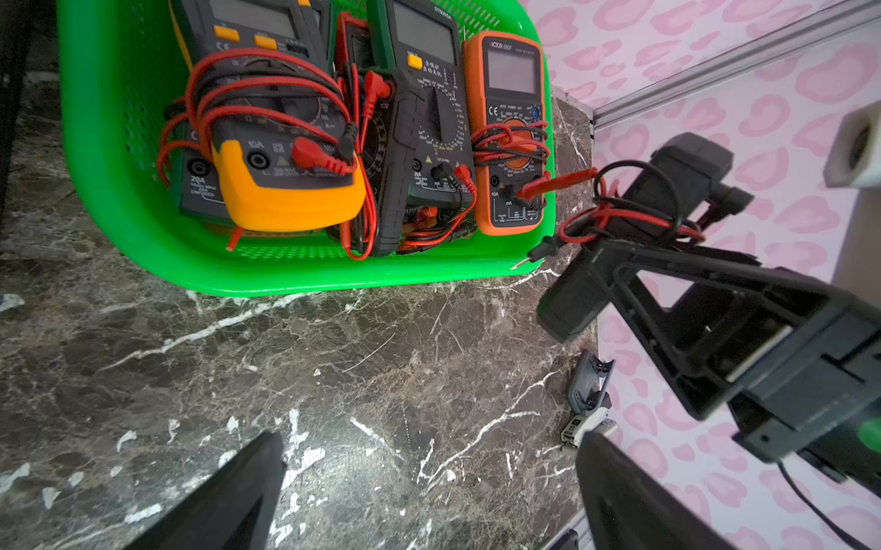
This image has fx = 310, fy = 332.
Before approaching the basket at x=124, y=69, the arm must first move 14.9cm left and 10.4cm up.
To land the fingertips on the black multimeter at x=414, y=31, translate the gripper 1.3cm left, 14.1cm up and 25.2cm forward.
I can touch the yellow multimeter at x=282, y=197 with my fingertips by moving 6.5cm left, 5.5cm up and 7.5cm forward.
